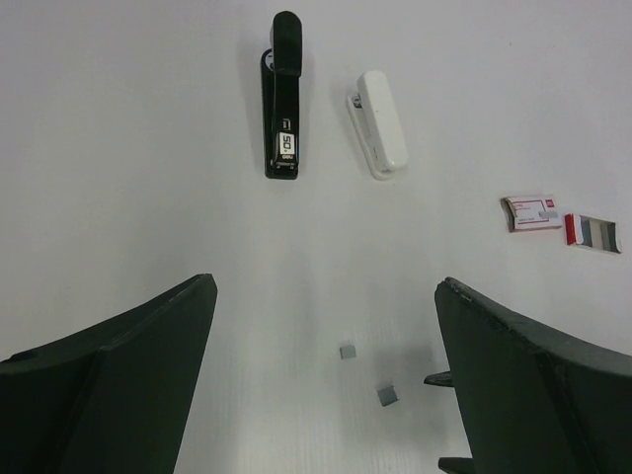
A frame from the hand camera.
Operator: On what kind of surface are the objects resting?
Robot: The objects are resting on a plain, smooth, light grey surface.
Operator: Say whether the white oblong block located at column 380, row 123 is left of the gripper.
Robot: no
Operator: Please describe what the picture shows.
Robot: The picture shows a black stapler, a white stapler, a small red-and-white box, a small striped item and two small grey squares spread out on a pale surface, with dark gripper parts visible at the lower edges.
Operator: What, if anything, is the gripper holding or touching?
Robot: Nothing visible.
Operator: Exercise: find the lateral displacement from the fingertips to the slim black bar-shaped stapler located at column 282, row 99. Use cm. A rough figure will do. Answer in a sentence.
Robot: Centering the tool tip on the slim black bar-shaped stapler located at column 282, row 99 calls for a sideways translation of 4 centimeters left.
